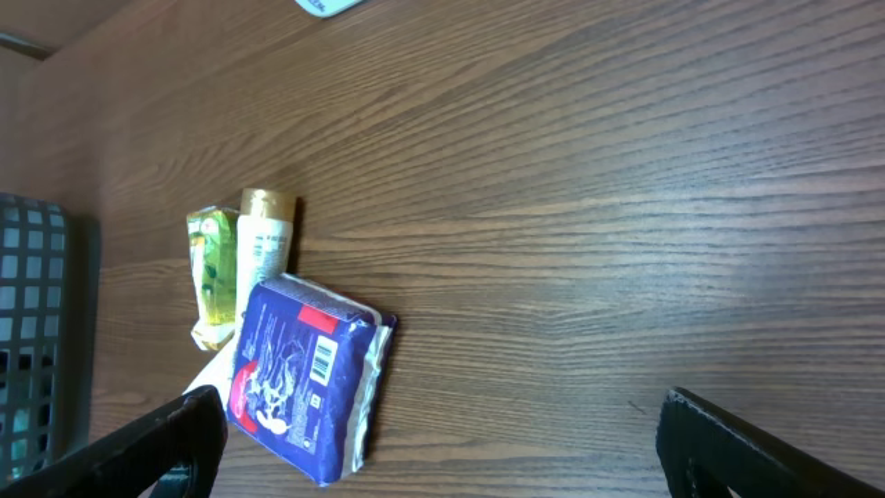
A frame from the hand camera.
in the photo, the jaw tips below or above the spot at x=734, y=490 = Above.
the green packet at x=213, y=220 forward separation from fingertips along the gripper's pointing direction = 12.7 inches.
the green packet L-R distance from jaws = Left 8.5 inches.
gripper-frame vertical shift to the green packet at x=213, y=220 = Down 3.2 inches.
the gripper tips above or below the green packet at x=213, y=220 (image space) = Below.
